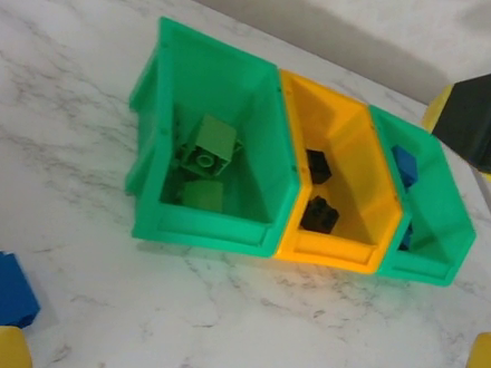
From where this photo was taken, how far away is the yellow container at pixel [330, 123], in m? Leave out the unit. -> 0.483
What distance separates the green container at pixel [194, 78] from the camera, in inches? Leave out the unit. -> 15.7
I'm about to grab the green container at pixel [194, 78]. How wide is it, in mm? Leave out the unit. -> 137
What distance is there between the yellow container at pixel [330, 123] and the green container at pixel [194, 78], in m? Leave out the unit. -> 0.166
